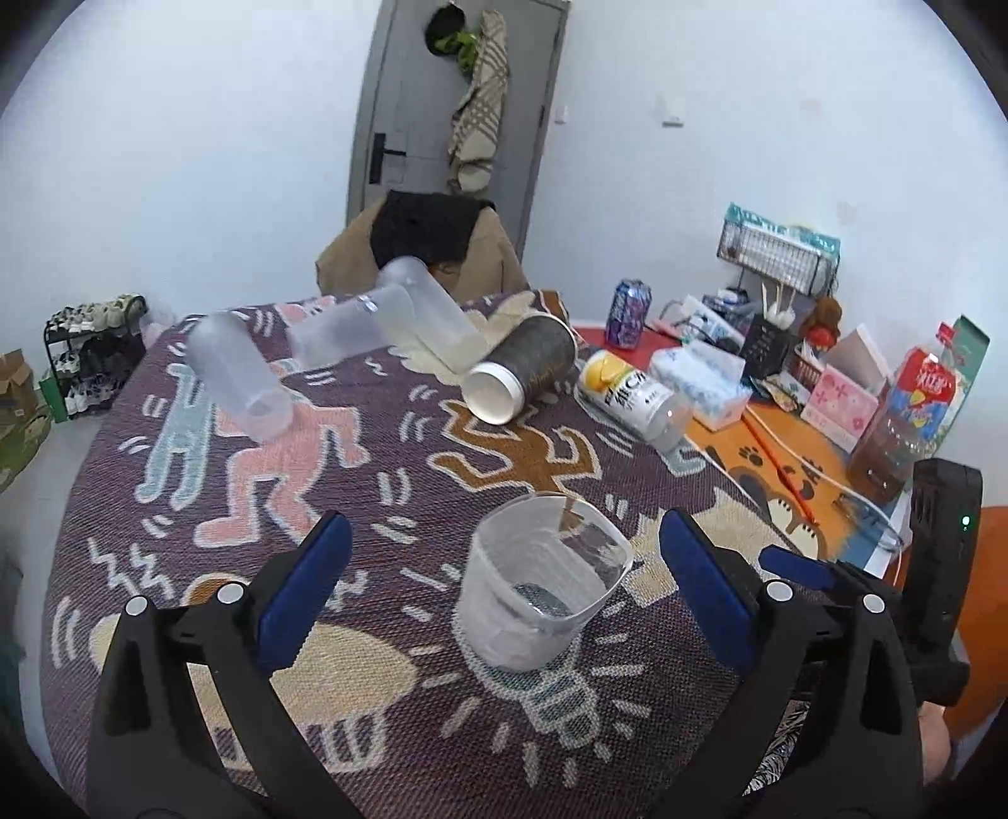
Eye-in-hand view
To widen the gap between the dark paper cup and the tissue pack, which way in the picture should the dark paper cup be slid, right or left?
Answer:
left
In a left-right flipped copy of this picture, which side would the tissue pack be on relative to the dark paper cup, right or left?
Answer:
left
